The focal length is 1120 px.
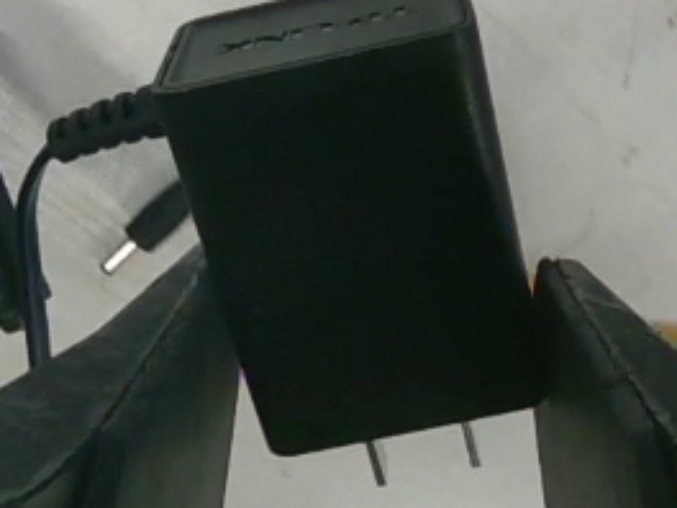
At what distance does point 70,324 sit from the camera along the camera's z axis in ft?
0.822

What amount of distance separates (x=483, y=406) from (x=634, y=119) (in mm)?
122

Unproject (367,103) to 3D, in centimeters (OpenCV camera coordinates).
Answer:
(0.4, -1.7, 12.7)

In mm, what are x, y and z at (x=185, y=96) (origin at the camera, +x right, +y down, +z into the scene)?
(-17, -18, 129)

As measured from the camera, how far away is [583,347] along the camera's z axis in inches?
4.30

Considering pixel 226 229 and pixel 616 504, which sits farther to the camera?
pixel 226 229

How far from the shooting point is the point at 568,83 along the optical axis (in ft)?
0.789

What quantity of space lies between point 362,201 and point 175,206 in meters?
0.113

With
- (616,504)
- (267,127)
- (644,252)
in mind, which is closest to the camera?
(616,504)

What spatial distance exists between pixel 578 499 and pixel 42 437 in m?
0.055

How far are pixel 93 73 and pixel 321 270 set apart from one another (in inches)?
4.52

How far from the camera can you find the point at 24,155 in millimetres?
238

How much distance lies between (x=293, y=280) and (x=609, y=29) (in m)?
0.129

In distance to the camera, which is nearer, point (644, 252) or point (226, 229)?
point (226, 229)

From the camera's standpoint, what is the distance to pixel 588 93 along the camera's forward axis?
0.241 metres

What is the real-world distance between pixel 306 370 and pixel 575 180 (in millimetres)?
123

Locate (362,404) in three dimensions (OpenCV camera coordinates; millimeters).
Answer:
(3, 19, 145)

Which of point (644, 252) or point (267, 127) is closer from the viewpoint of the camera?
point (267, 127)

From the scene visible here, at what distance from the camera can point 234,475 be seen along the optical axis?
0.265 meters

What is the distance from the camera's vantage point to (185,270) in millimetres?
133

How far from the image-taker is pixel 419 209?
0.133 metres

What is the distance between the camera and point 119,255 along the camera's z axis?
245 mm

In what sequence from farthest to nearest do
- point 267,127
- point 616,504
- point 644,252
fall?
1. point 644,252
2. point 267,127
3. point 616,504
